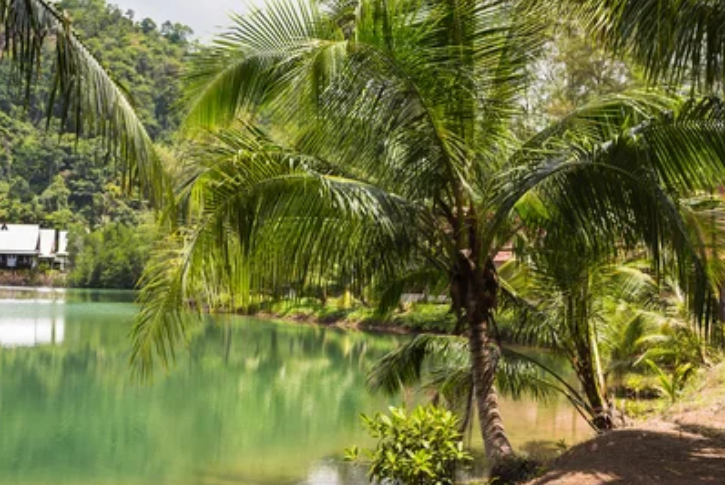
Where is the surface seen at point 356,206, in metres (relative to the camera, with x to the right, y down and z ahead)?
(-0.04, -0.22, 5.50)

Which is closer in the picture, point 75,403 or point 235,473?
point 235,473

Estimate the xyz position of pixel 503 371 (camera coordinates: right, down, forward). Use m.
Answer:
(1.20, 1.09, 7.52)

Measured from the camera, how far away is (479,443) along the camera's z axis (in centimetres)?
1061

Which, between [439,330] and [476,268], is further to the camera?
[439,330]

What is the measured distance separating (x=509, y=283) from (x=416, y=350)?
1349mm

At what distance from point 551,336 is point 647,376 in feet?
24.4

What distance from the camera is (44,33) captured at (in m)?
3.72

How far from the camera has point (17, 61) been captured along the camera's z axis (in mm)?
3762

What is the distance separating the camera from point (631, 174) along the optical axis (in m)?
5.30

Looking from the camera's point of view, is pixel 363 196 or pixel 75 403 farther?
pixel 75 403

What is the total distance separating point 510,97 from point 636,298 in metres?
4.17

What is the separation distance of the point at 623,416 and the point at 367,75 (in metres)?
4.60

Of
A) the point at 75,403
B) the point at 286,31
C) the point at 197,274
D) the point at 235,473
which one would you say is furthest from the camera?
the point at 75,403

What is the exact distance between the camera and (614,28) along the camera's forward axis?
5724 mm

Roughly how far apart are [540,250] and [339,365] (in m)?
14.0

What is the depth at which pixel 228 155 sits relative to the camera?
5.71m

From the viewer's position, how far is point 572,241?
6485 millimetres

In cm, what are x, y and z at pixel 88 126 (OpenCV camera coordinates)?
(-124, -52, 388)

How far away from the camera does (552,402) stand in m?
11.8

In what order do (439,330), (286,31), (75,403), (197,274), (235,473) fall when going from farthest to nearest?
(439,330)
(75,403)
(235,473)
(286,31)
(197,274)

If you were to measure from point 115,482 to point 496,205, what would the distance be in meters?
5.39

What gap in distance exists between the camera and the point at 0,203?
6805cm
